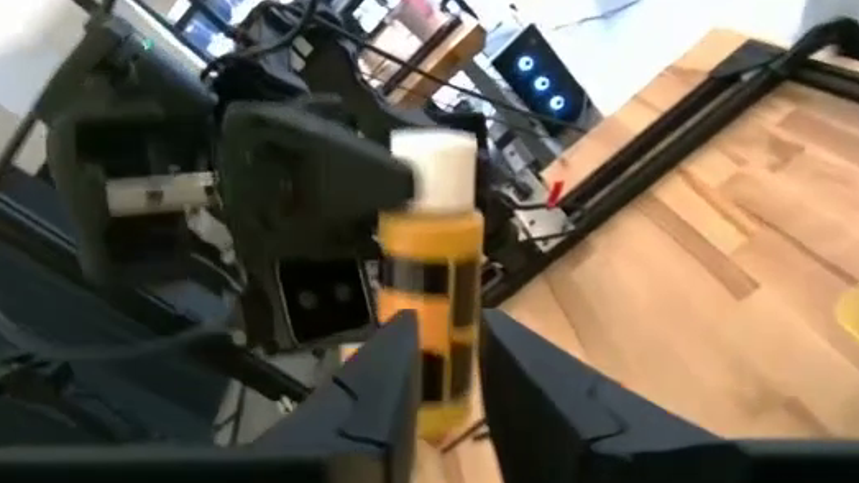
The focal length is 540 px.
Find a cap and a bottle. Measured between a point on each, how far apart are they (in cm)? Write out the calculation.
Cap: pixel (434, 150), depth ≈ 15.5 cm
Bottle: pixel (431, 234), depth ≈ 15.5 cm
Offset across the image ≈ 2.4 cm
Depth offset = 15.5 − 15.5 = 0.0 cm
Total distance = √(offset across the image² + depth offset²) = √(2.4² + 0.0²) = 2.4 cm
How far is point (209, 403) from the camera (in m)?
3.09
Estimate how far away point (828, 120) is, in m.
0.52
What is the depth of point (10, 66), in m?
3.29
